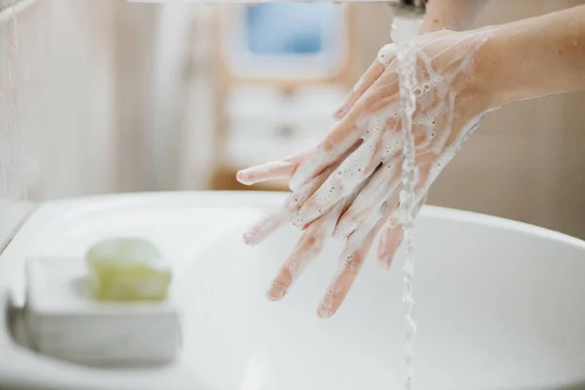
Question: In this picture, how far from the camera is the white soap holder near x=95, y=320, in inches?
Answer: 33in

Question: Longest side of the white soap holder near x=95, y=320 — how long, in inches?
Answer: 4in

